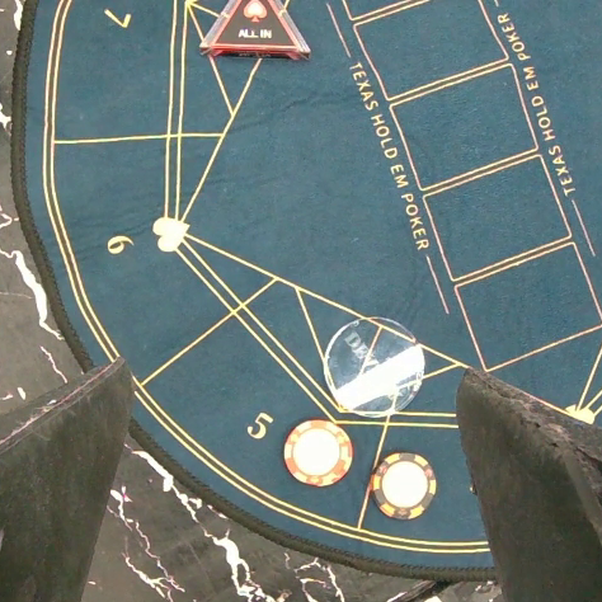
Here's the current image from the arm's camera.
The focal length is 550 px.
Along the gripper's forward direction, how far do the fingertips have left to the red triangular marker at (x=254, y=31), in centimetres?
Approximately 28 cm
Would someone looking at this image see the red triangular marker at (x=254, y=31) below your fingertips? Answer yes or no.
No
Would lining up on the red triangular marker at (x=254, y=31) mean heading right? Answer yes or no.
No
